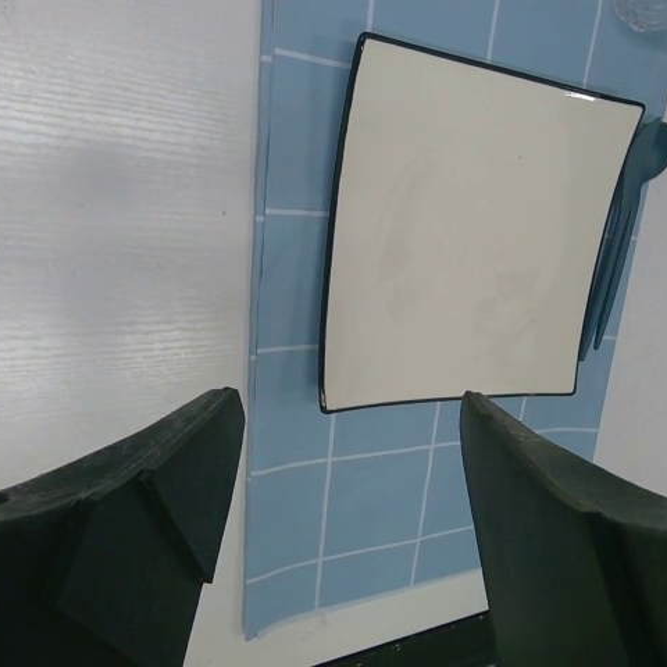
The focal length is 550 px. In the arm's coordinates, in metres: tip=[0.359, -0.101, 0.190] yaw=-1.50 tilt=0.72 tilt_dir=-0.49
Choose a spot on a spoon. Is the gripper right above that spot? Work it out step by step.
Spoon: pixel (660, 152)
Where the gripper would land: (225, 279)
Offset right in the image ≈ 0.317 m
Offset up in the image ≈ 0.074 m
Image right, in the arm's axes = (cos(yaw), sin(yaw)) = (cos(-1.50), sin(-1.50)) = (0.071, -0.997)
Image up, in the arm's axes = (-sin(yaw), cos(yaw)) = (0.997, 0.071)
Move = offset right · image right + offset up · image up = 0.317 · (0.071, -0.997) + 0.074 · (0.997, 0.071) = (0.096, -0.311) m
Target = tip + move = (0.359, -0.101) + (0.096, -0.311) = (0.455, -0.412) m
Distance to move = √(0.096² + (-0.311)²) = 0.325 m
Lined up (within 0.02 m)? 0.325 ≥ 0.02, so no
